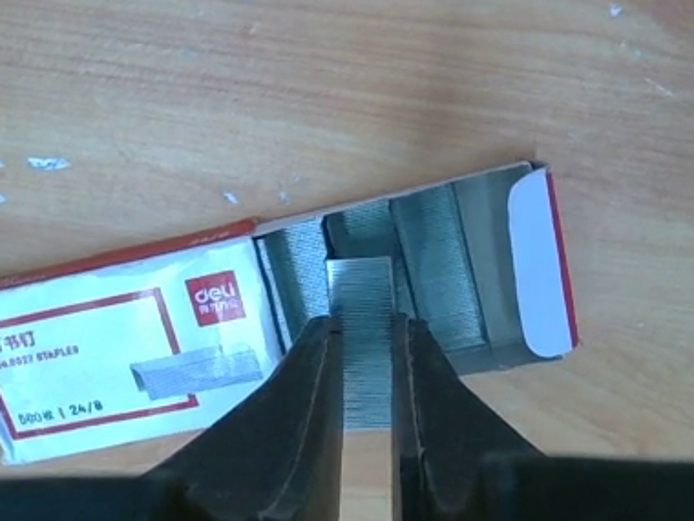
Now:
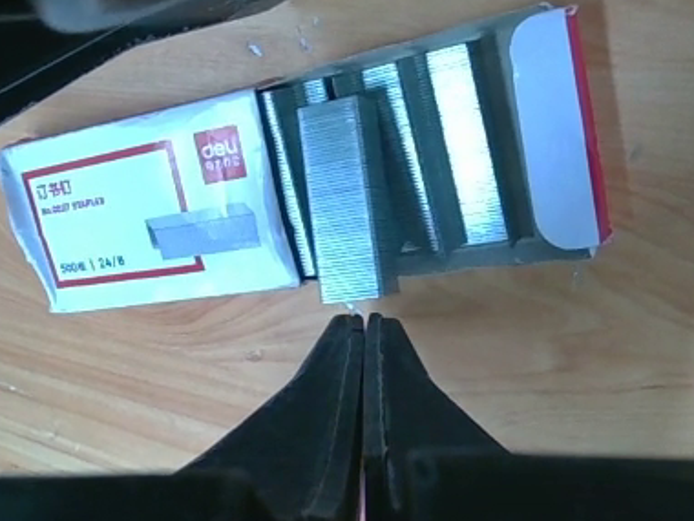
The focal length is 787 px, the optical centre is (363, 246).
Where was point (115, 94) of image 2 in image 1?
[64, 224]
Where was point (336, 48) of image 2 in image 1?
[317, 201]
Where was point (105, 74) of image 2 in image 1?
[52, 205]
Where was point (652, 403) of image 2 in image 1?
hidden
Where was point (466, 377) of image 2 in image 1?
hidden
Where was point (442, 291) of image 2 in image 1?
hidden
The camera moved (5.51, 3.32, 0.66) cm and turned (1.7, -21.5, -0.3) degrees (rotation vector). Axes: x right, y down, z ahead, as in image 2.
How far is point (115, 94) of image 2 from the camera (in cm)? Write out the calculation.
In image 1: (64, 224)
Lens distortion: small
With the camera's turn undone = (64, 224) rotated by (-1.7, 21.5, 0.3) degrees = (373, 248)
Shift in x = 373 - 115 = 258 px
Pixels from centre = 373 - 363 = 10 px
Depth = (focal length × move right - pixels from centre × move ahead) / shift = (787 × 5.51 - 10 × 0.66) / 258 = (4336.37 - 6.6) / 258 = 4329.77 / 258 = 16.8 cm
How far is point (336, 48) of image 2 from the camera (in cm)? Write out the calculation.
In image 1: (317, 201)
Lens distortion: small
With the camera's turn undone = (317, 201) rotated by (-1.7, 21.5, 0.3) degrees = (621, 224)
Shift in x = 621 - 336 = 285 px
Pixels from centre = 621 - 363 = 258 px
Depth = (focal length × move right - pixels from centre × move ahead) / shift = (787 × 5.51 - 258 × 0.66) / 285 = (4336.37 - 170.28) / 285 = 4166.09 / 285 = 14.6 cm
